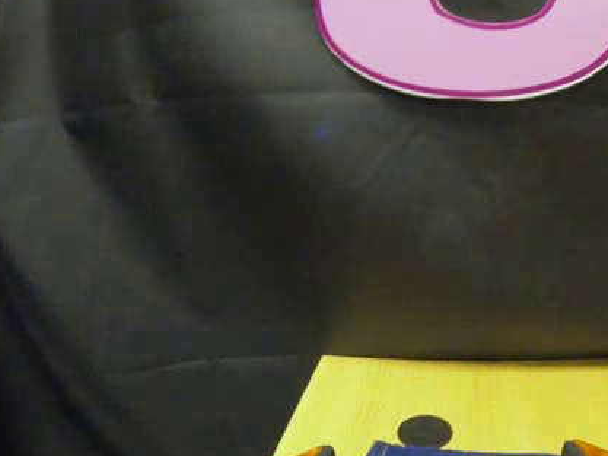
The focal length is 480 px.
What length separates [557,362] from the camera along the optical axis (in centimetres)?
46.2

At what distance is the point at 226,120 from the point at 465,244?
0.884 ft

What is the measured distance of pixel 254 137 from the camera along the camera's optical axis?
44.1 centimetres

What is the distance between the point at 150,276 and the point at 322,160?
26.0 centimetres

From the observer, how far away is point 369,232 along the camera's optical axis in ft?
1.483

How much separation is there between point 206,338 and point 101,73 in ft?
1.212

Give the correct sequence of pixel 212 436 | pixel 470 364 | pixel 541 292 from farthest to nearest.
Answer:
pixel 212 436
pixel 470 364
pixel 541 292

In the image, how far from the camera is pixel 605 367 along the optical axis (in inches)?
16.89

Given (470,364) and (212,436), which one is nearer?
(470,364)

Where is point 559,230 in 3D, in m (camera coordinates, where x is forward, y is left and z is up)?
(0.391, -0.238, -0.001)

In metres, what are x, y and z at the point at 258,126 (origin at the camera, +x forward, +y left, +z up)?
(0.436, 0.047, 0.109)

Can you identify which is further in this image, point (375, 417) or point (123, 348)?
point (123, 348)

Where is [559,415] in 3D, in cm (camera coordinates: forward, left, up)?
(37.3, -24.0, -21.3)

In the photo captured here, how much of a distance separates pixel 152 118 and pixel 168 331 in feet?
0.945

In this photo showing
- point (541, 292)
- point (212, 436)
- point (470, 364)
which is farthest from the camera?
point (212, 436)

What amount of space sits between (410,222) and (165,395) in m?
0.435

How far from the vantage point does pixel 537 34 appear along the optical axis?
32.5 centimetres

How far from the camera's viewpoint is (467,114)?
375mm

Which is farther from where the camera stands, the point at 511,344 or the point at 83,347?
the point at 83,347

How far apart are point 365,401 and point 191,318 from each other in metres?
0.236

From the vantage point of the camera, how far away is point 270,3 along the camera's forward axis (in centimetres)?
38.8

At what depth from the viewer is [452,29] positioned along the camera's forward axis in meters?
0.347

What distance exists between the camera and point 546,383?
1.404 ft
